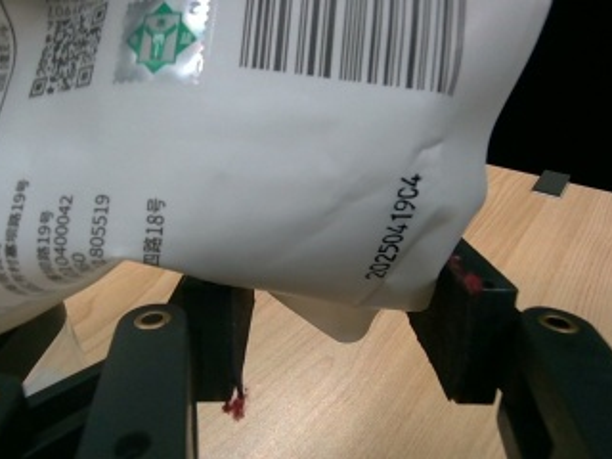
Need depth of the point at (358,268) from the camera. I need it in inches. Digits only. 3
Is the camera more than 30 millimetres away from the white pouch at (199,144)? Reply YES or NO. YES
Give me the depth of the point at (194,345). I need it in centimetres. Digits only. 7
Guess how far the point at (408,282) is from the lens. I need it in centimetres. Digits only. 7
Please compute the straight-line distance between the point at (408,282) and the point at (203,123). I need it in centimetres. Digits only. 4
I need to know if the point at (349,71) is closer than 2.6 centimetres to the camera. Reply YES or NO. NO
